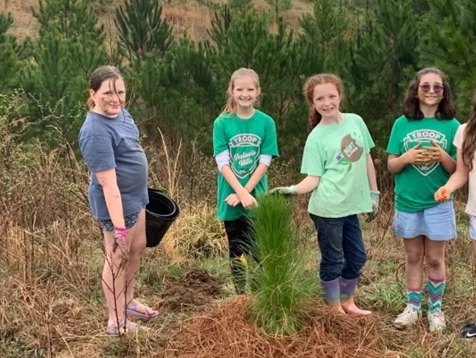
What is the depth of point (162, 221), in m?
3.227
